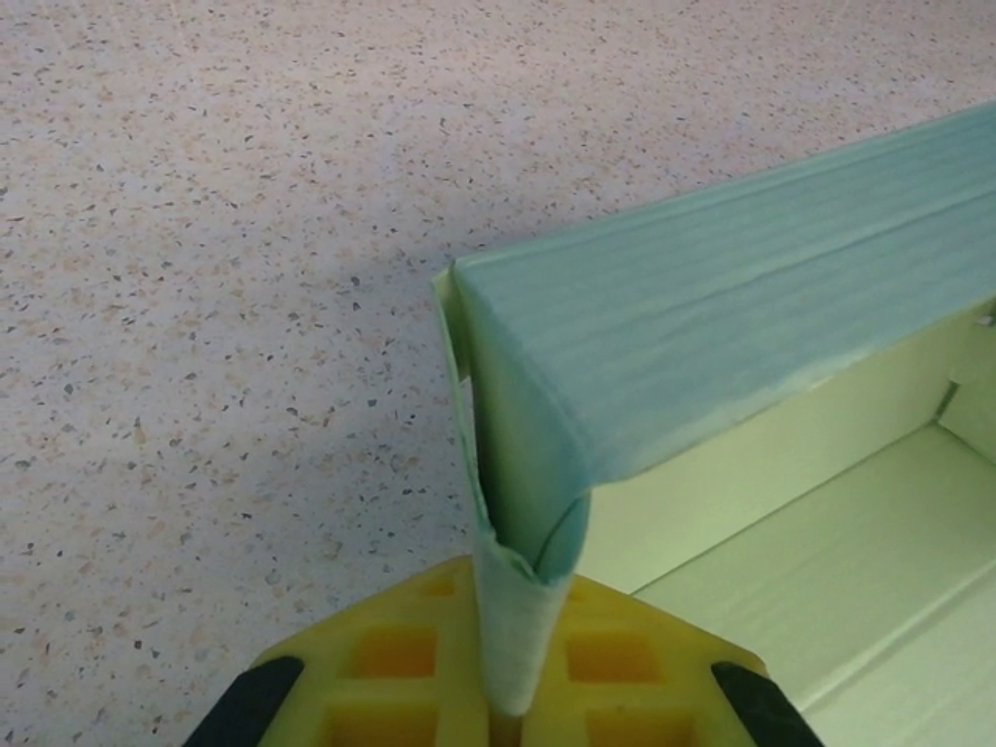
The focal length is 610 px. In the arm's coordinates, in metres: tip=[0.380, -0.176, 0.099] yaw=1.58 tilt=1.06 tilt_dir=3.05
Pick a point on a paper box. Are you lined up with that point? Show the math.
Paper box: pixel (735, 380)
Where the gripper would land if lowered vertically: (506, 595)
Error right in the picture ≈ 0.019 m
Error up in the picture ≈ 0.014 m
Picture right, in the arm's axes = (cos(yaw), sin(yaw)) = (cos(1.58), sin(1.58)) = (-0.009, 1.000)
Picture up, in the arm's axes = (-sin(yaw), cos(yaw)) = (-1.000, -0.009)
Move = error right × picture right + error up × picture up = 0.019 × (-0.009, 1.000) + 0.014 × (-1.000, -0.009) = (-0.014, 0.019) m
Goal = tip + move = (0.380, -0.176) + (-0.014, 0.019) = (0.366, -0.157) m
Distance to move = √((-0.014)² + 0.019²) = 0.024 m
Lined up (within 0.02 m)? 0.024 ≥ 0.02, so no
